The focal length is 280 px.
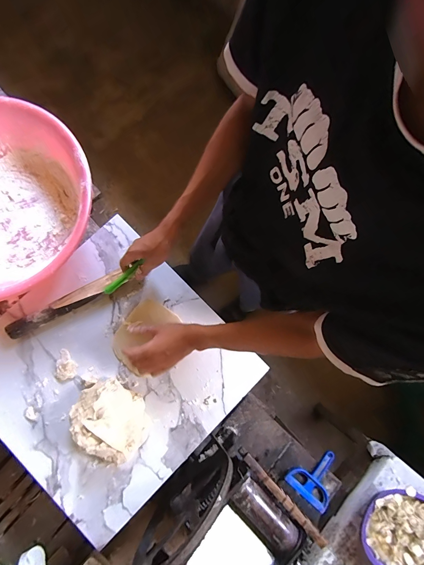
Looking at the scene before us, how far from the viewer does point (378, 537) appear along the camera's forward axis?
73.9cm

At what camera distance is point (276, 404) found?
1.372m

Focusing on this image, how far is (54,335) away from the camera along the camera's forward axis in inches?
24.11

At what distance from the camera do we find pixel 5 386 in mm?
600

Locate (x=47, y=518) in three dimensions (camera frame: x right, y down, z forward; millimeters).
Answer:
(-526, 756, 907)

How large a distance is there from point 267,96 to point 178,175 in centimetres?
149.2

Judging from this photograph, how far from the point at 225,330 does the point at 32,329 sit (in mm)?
411

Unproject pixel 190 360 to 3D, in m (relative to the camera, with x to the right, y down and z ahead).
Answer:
(-0.047, 0.169, 0.616)

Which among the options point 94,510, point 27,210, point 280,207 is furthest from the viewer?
point 27,210

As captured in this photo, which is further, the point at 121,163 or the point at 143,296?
the point at 121,163

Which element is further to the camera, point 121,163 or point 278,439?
point 121,163

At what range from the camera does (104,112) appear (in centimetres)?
167.4

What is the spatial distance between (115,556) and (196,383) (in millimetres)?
592

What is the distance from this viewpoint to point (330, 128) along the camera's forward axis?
0.254m

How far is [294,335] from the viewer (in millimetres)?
422

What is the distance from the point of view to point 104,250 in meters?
0.648

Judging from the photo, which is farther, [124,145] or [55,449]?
[124,145]

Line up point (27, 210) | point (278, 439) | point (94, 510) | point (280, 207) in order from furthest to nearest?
point (278, 439)
point (27, 210)
point (94, 510)
point (280, 207)

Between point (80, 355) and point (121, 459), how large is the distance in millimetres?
226

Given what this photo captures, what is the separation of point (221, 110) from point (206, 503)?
190.9 centimetres

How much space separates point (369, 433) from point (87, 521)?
52.47 inches

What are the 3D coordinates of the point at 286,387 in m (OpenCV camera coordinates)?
(0.376, 0.531, 1.432)

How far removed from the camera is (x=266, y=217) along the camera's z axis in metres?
0.454
